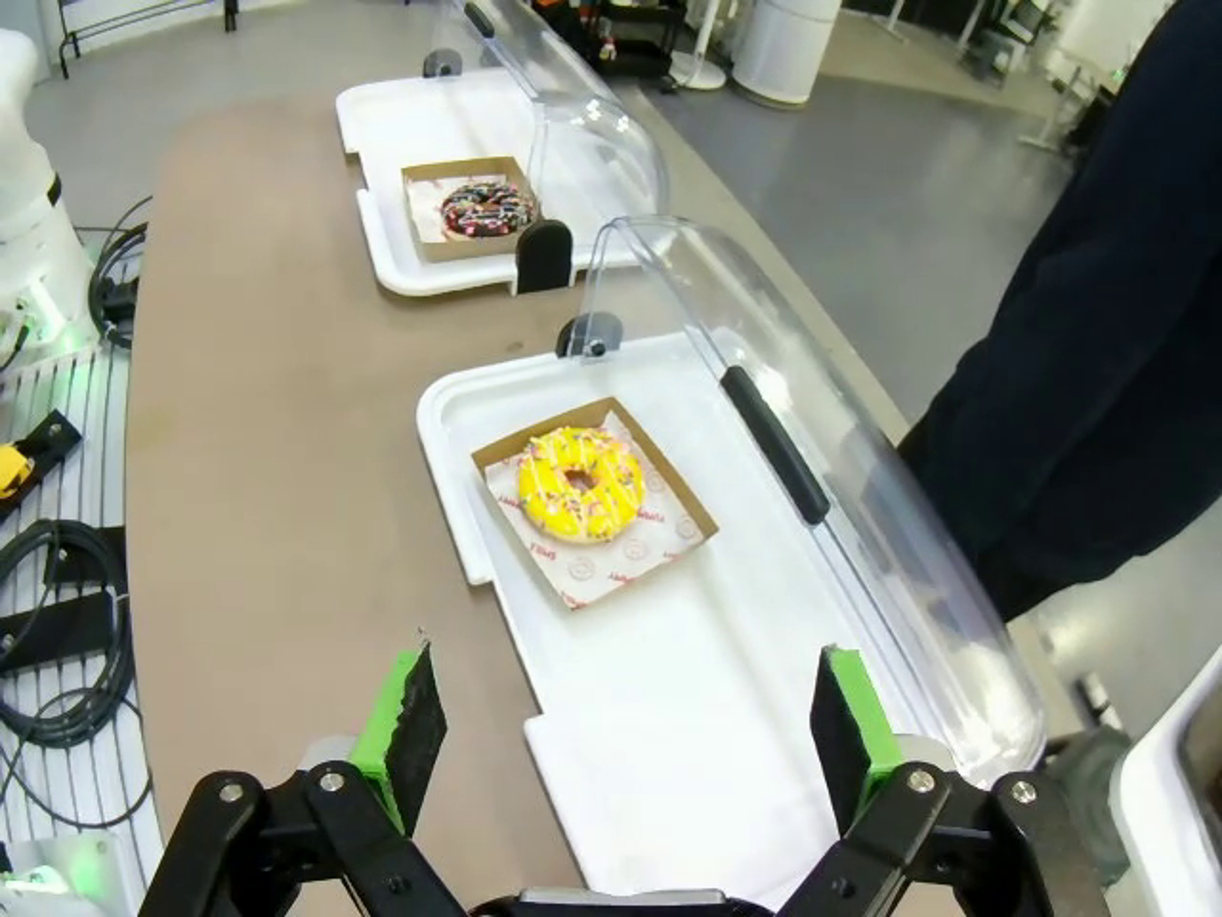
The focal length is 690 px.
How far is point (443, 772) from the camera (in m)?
0.402
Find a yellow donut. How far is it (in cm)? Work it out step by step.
Location: (575, 514)
Edge pixels: (520, 486), (642, 486)
Apparent size = 642 − 520 = 122 px
Physical size ≈ 9.1 cm
Distance = focal length × physical size / apparent size = 690 × 9.1 / 122 = 51.5 cm
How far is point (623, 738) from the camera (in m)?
0.423
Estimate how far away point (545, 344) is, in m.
0.615
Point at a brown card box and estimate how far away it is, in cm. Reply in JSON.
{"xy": [451, 249], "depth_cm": 62.8}
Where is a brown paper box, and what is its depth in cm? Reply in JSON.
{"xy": [587, 415], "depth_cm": 54.0}
